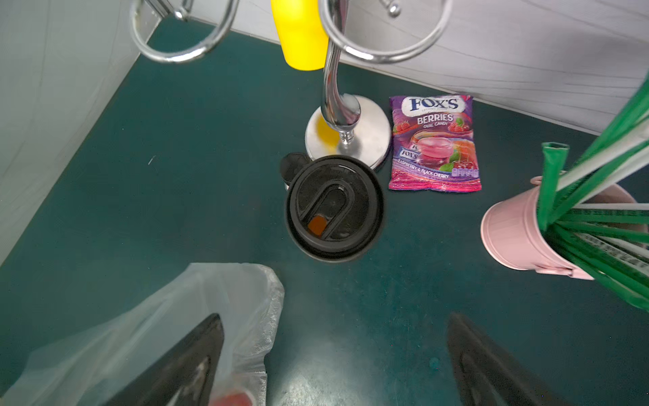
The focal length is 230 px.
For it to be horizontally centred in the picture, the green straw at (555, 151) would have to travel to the left.
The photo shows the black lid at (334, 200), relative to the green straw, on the left.
